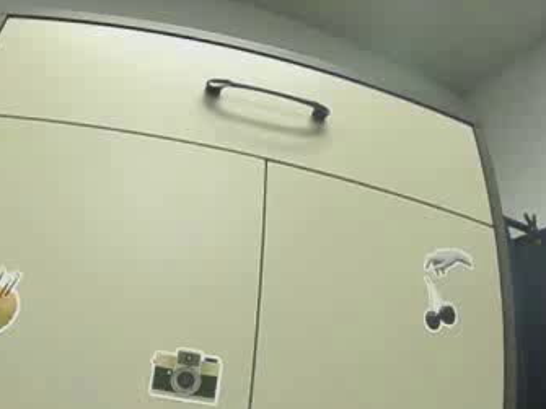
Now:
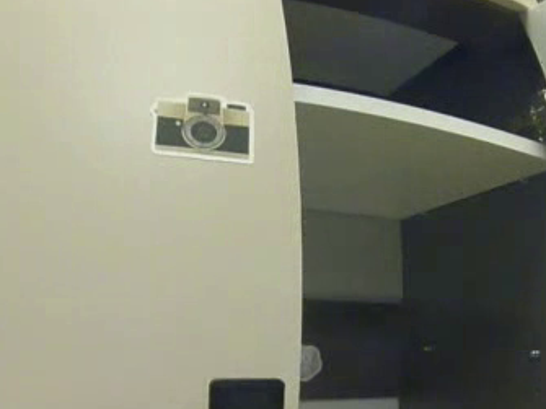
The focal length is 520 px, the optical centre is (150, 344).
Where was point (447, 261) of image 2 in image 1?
out of view
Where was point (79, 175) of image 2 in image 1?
[97, 402]
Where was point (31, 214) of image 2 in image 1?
out of view
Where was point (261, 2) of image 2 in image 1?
[249, 252]
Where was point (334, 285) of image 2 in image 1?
out of view
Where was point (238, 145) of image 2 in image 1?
[208, 391]
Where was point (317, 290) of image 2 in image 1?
out of view
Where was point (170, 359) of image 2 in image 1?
out of view
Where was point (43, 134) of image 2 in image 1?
[75, 369]
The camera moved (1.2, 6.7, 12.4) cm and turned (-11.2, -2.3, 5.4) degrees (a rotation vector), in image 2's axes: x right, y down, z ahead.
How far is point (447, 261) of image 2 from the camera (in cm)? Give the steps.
In image 1: out of view, so can't triangulate
Depth by eye ≈ 46.8 cm
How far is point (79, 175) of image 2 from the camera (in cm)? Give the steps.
In image 1: (97, 402)
Lens distortion: too large to triangulate
Depth by eye ≈ 22.5 cm
